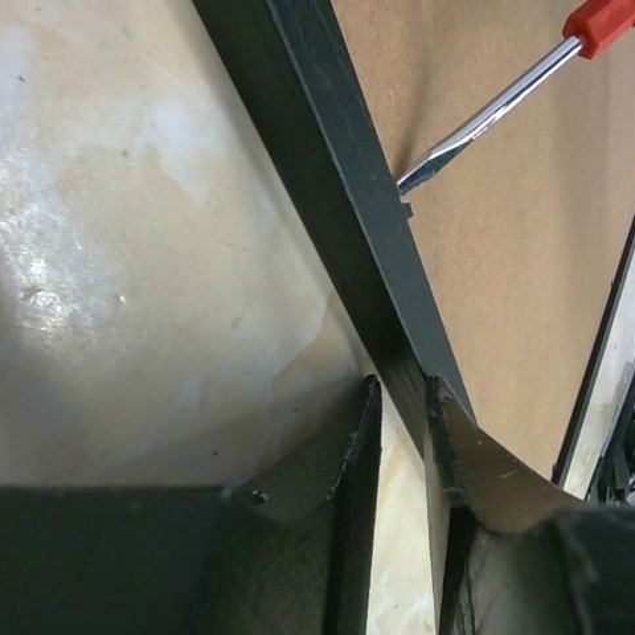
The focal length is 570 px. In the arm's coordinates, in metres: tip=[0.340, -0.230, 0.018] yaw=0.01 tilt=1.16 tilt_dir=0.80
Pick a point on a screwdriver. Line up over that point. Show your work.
Screwdriver: at (582, 27)
Where the gripper would land: (389, 389)
Offset right in the picture: about 0.021 m
Offset up in the picture: about 0.089 m
Picture right, in the arm's axes = (cos(yaw), sin(yaw)) = (cos(0.01), sin(0.01)) = (1.000, 0.010)
Picture up, in the arm's axes = (-sin(yaw), cos(yaw)) = (-0.010, 1.000)
Move = offset right * picture right + offset up * picture up = 0.021 * (1.000, 0.010) + 0.089 * (-0.010, 1.000) = (0.020, 0.089) m
New position = tip + move = (0.340, -0.230) + (0.020, 0.089) = (0.360, -0.141) m
Distance to move = sqrt(0.020^2 + 0.089^2) = 0.091 m
Lined up already (within 0.02 m)? 0.091 >= 0.02, so no
